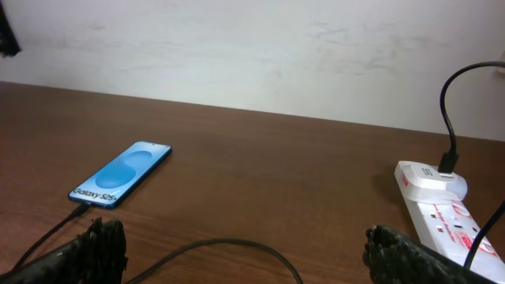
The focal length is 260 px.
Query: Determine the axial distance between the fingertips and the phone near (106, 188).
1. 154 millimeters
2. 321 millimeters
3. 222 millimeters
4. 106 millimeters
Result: 3. 222 millimeters
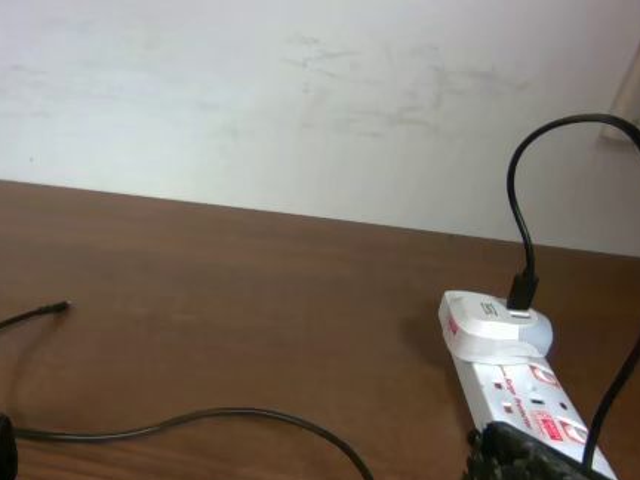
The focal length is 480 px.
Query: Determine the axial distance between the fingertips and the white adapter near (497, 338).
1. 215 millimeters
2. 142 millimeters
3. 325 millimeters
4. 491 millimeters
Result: 1. 215 millimeters
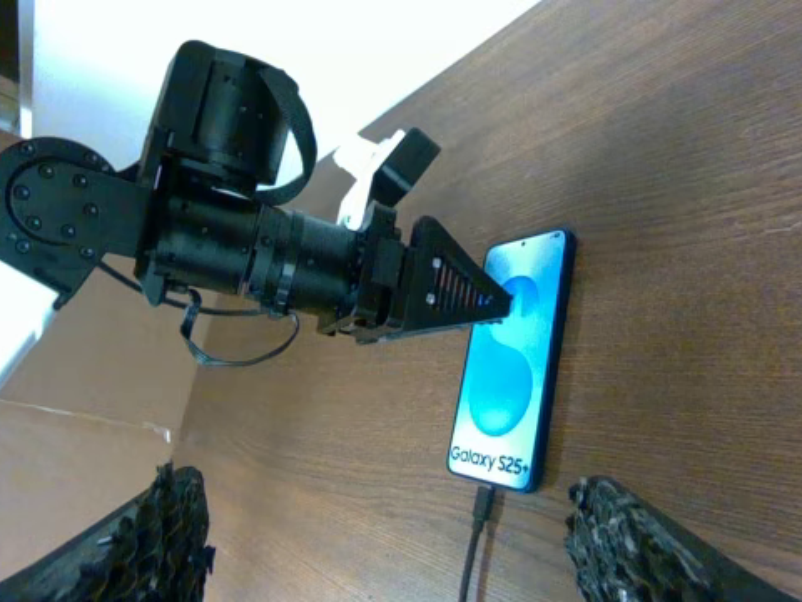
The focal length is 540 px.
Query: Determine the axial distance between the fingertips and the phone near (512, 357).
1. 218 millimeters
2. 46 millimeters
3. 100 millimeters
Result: 1. 218 millimeters
